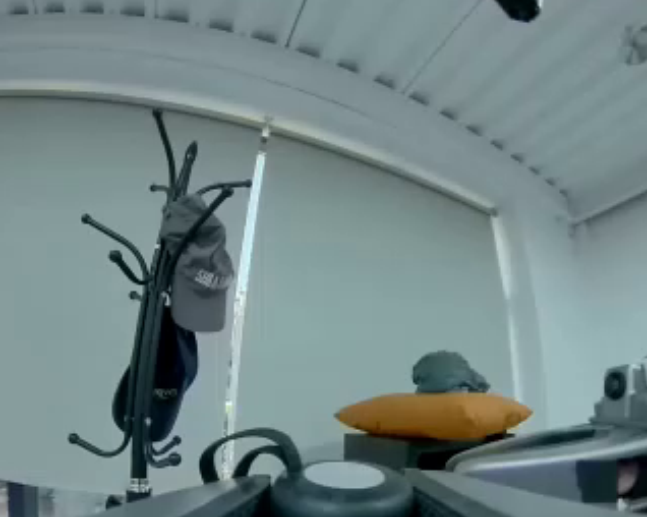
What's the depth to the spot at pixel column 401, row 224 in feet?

6.0

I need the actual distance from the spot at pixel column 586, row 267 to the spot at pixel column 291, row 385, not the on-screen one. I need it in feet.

9.3

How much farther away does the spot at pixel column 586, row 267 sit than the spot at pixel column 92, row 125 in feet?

3.0

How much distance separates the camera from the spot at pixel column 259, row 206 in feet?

5.0

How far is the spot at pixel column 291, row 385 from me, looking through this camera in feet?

3.9

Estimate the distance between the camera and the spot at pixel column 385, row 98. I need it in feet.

6.2

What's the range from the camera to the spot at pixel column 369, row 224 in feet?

5.6

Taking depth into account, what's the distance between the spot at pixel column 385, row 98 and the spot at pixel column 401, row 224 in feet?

2.7

